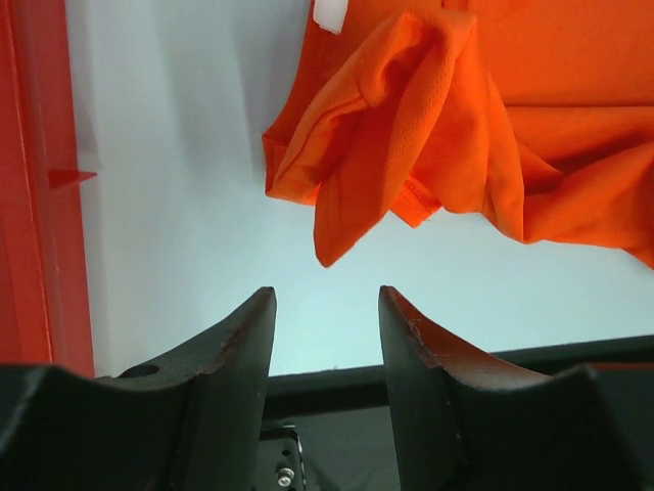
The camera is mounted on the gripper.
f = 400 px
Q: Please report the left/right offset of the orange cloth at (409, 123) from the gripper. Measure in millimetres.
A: 28 to the right
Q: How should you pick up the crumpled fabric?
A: Pinch a raised fold and lift gently.
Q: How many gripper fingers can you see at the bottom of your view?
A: There are two gripper fingers in view.
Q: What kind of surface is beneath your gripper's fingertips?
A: It's a smooth, plain white surface with a dark edge.
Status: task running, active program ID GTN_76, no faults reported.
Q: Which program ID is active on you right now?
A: GTN_76
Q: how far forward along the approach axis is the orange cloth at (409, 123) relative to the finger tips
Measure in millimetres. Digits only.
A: 35
